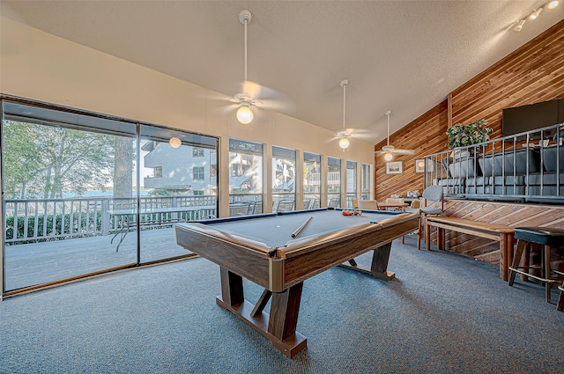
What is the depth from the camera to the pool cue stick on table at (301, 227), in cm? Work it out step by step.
Edge pixels: (312, 217), (291, 237)
Real size across the view ~ 25.8 cm
Size in pixels = sqrt((312 - 291)**2 + (237 - 217)**2) = 29 px
Focal length ~ 230 px
Depth = focal length * real size / size in pixels = 230 * 25.8 / 29 = 204.6 cm
